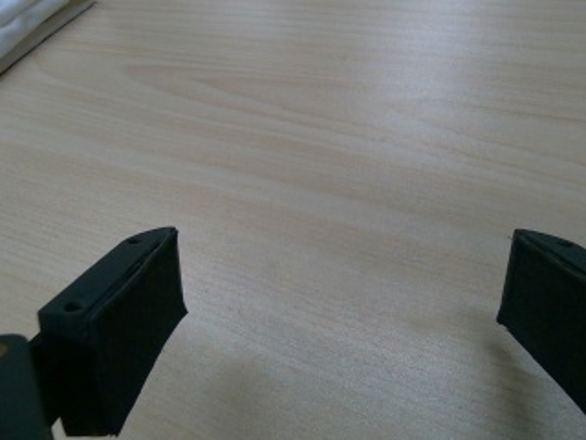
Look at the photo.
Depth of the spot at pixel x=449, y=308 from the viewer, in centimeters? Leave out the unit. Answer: 11.5
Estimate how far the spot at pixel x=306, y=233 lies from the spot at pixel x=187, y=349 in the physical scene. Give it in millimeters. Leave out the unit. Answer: 52
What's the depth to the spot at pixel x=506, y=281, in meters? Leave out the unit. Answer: 0.089
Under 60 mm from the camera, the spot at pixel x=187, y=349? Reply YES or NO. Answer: NO
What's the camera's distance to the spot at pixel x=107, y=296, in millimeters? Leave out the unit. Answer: 65
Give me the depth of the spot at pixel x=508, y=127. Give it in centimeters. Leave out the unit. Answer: 15.1
